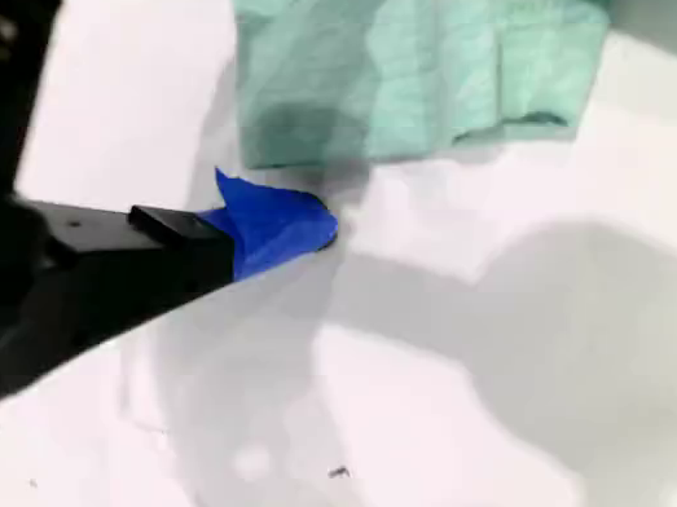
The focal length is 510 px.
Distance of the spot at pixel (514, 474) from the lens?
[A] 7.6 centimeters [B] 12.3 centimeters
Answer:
[A]
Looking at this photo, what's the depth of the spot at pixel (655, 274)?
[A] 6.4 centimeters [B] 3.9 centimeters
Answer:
[A]
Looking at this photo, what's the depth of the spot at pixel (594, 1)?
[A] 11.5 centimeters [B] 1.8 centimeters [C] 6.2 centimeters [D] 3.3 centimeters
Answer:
[C]
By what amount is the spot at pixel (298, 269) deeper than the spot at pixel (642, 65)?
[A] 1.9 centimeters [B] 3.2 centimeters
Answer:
[B]
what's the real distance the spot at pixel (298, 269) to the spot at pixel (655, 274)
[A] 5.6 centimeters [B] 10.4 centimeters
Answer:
[A]
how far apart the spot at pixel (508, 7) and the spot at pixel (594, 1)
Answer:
1.0 centimeters.
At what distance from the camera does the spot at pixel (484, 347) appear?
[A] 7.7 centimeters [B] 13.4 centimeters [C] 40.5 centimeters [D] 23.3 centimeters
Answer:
[A]
